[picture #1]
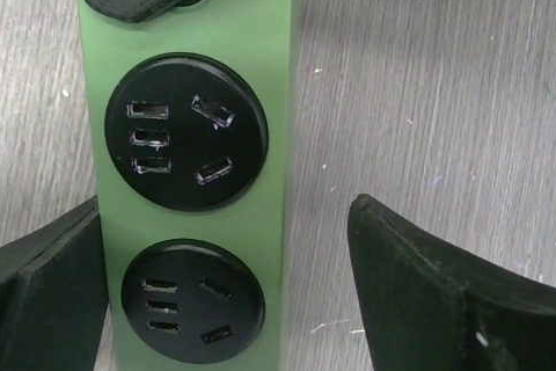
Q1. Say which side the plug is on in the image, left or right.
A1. left

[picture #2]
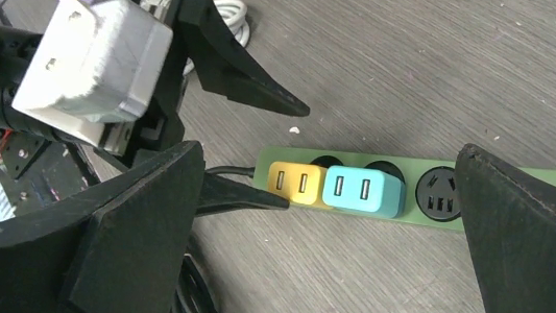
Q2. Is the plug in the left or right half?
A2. right

